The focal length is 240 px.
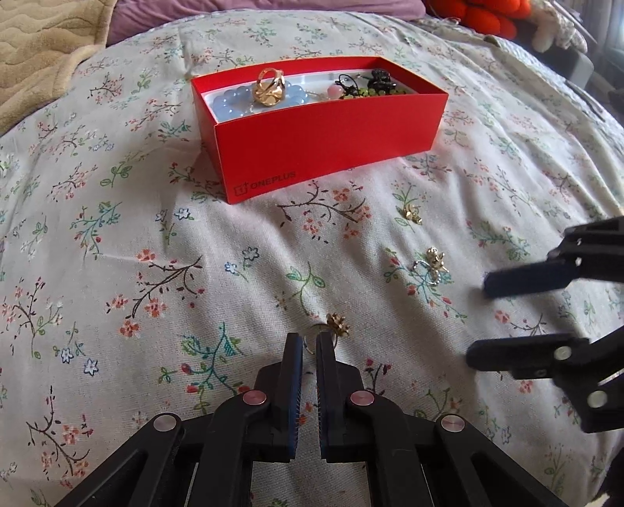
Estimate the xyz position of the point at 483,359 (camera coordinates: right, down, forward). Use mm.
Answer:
(80, 46, 112)

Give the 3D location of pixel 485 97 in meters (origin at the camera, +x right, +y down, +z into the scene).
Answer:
(0.253, -0.241, 0.312)

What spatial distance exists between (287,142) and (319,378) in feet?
0.430

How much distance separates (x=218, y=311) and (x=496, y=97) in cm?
46.9

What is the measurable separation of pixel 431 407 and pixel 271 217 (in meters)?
0.137

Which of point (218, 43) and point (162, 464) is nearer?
point (162, 464)

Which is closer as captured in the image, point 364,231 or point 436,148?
point 364,231

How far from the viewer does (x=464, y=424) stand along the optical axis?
0.220 feet

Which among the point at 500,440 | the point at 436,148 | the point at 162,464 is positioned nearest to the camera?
the point at 162,464

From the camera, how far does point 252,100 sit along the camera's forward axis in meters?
0.182

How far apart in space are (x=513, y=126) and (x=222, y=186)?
36.6 cm

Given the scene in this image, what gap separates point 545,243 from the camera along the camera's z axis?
0.171 m

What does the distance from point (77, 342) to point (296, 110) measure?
0.588 feet

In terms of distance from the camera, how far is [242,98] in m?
0.182

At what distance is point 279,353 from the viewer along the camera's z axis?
128 millimetres

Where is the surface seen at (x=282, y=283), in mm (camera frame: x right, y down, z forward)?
(-16, 11, 148)

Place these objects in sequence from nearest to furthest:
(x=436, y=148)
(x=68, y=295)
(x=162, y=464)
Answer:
(x=162, y=464) → (x=68, y=295) → (x=436, y=148)

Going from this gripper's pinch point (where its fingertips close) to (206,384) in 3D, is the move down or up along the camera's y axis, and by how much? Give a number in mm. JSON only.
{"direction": "down", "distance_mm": 20}

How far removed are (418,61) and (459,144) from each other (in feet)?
0.775

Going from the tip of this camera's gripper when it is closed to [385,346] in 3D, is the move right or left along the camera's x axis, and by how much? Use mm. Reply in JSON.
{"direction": "right", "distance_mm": 36}

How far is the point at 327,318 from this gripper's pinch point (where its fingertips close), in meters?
0.014

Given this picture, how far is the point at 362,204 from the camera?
17.8 cm

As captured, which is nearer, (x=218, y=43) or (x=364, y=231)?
(x=364, y=231)

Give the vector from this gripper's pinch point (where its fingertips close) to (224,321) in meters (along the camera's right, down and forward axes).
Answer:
(-0.042, -0.006, 0.001)

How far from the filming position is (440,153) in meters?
0.220

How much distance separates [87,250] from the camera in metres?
0.144

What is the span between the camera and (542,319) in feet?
0.457
